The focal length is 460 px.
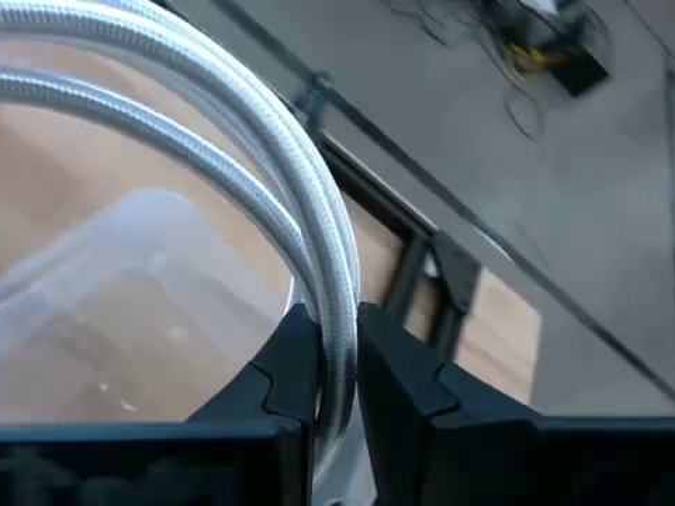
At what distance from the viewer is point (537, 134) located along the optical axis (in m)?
2.41

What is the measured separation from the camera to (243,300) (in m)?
0.32

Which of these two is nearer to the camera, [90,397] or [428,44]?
[90,397]

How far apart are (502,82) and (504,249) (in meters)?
1.02

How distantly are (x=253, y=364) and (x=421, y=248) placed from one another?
34.8 centimetres

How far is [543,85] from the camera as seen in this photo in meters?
2.66

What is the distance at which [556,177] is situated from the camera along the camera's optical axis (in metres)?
2.35

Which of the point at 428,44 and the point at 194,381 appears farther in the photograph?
the point at 428,44

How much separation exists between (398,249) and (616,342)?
6.893 feet

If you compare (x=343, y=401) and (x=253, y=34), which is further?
(x=253, y=34)

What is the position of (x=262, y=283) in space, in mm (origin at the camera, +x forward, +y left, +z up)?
(331, 55, -22)

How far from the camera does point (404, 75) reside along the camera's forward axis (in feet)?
6.57

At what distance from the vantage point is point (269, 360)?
0.07 metres

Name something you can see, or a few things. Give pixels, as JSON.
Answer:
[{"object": "small clear container", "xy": [63, 309]}]

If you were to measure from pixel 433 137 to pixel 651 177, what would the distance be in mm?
1811

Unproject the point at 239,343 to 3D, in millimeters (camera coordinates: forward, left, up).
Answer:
(306, 66, -61)

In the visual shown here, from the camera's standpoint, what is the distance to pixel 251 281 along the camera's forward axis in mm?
326

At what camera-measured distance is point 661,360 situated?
224.8cm
